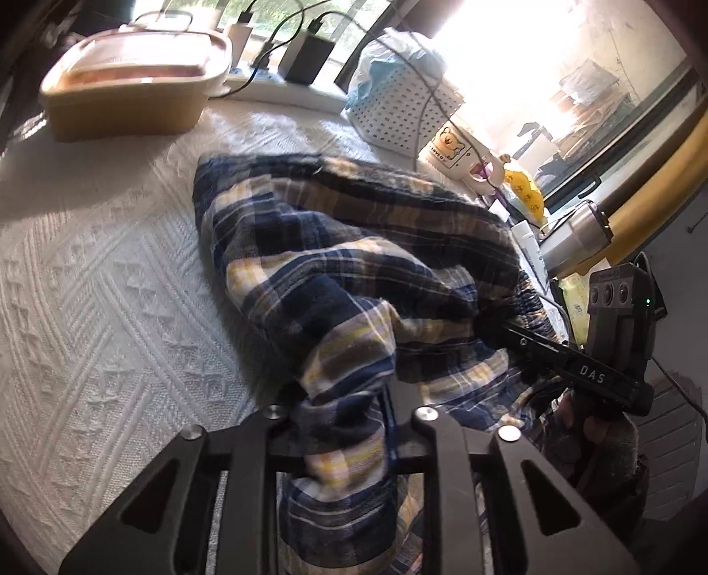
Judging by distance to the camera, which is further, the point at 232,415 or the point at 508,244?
the point at 508,244

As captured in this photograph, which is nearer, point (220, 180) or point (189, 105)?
point (220, 180)

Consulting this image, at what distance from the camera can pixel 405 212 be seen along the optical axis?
14.8 centimetres

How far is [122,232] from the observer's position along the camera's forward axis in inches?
4.41

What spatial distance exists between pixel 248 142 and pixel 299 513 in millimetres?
254

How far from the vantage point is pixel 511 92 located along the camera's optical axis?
125.4 cm

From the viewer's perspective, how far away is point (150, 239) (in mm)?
121

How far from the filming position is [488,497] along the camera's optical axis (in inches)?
2.04

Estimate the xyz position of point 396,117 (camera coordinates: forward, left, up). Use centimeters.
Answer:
(27.1, -5.4, 20.9)

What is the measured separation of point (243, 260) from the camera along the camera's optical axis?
4.05 inches

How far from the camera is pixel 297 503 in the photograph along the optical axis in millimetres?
69

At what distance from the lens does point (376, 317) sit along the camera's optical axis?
9.4 centimetres

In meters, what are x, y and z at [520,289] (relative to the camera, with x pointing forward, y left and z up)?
(0.187, -0.135, 0.002)

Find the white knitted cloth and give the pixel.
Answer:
[102, 283]

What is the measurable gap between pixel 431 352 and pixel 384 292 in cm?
5.2

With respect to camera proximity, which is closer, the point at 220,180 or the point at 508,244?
the point at 220,180

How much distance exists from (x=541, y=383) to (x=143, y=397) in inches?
9.95

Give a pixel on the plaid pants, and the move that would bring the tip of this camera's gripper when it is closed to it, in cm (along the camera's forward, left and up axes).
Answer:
[336, 266], offset (-2.5, 0.5, 4.5)
